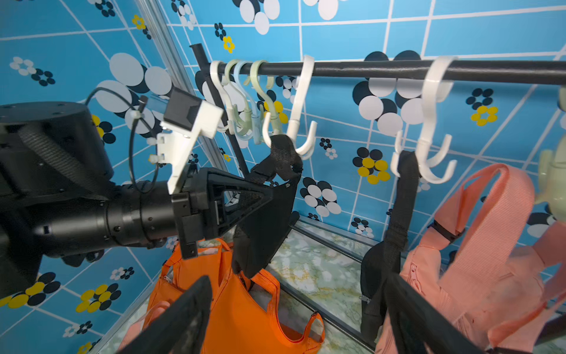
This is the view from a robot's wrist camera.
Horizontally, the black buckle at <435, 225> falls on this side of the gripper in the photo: right
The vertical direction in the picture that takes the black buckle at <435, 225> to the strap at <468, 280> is down.
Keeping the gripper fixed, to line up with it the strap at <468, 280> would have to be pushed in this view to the left.
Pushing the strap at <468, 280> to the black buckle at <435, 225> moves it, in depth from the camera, farther
